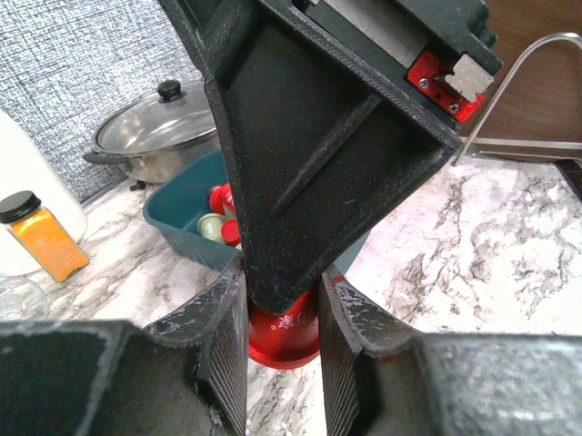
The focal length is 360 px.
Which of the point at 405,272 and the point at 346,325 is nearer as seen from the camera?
the point at 346,325

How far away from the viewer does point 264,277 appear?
0.115 meters

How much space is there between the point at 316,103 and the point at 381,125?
1.7 cm

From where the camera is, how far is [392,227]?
1.273 feet

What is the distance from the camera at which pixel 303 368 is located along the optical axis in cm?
28.4

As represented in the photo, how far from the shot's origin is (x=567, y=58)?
0.348 metres

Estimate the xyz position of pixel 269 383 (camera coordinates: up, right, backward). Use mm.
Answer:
(-130, -17, -279)

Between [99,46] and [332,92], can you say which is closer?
[332,92]

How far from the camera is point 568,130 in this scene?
38.6 cm

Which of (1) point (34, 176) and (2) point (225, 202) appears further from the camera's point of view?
(1) point (34, 176)

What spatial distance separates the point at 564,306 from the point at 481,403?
1.068ft

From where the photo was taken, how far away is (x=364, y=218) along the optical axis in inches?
3.76

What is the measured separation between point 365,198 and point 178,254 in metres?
0.361

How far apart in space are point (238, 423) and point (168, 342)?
5.0 centimetres

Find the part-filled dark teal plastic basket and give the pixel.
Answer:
(183, 222)

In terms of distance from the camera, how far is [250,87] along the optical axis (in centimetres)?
9.3

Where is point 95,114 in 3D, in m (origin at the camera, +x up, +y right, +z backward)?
(0.179, -0.334, -0.606)

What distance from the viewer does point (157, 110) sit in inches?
23.40
